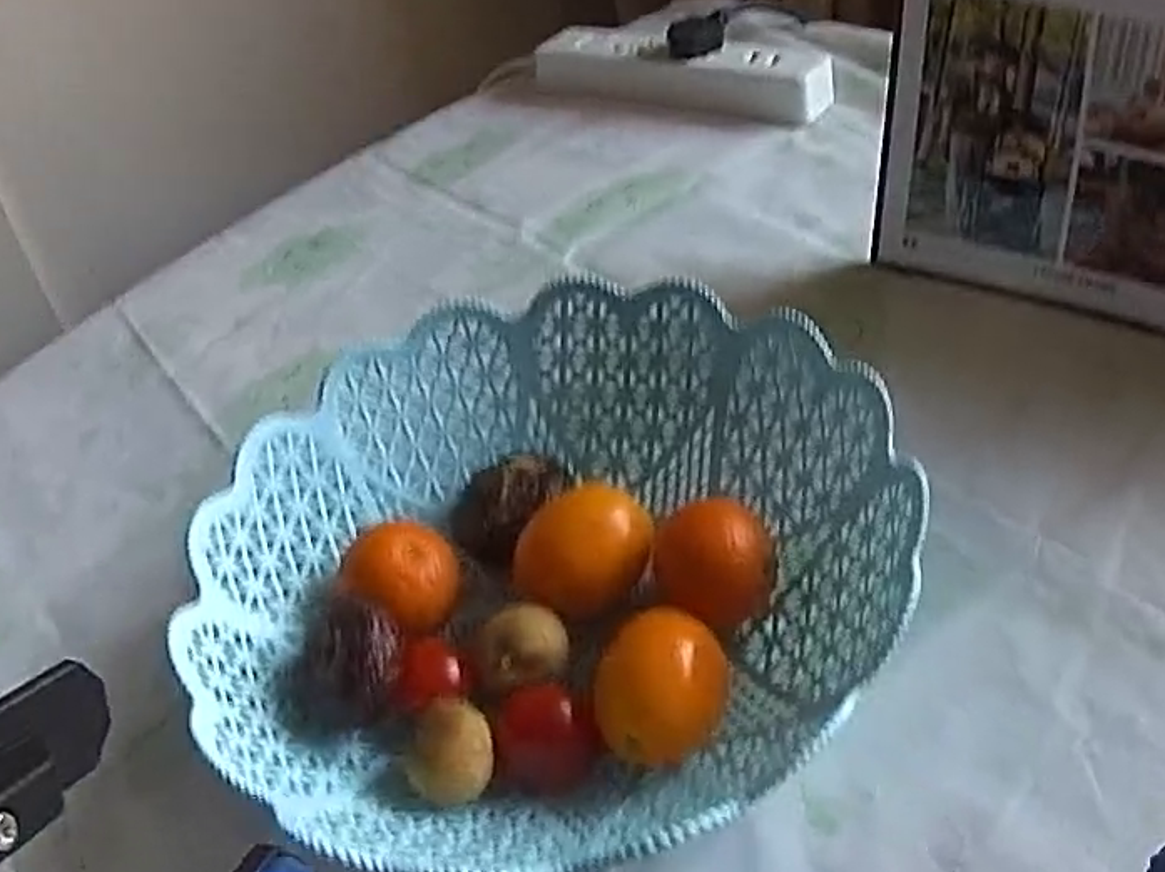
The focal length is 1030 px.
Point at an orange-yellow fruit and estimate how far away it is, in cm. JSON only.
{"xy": [661, 687], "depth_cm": 26.2}
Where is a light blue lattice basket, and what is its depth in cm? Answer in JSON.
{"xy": [661, 400], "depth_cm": 35.2}
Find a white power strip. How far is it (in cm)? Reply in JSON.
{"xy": [773, 82], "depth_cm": 52.9}
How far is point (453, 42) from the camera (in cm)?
84.3
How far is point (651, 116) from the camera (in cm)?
55.8
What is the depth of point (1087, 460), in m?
0.354
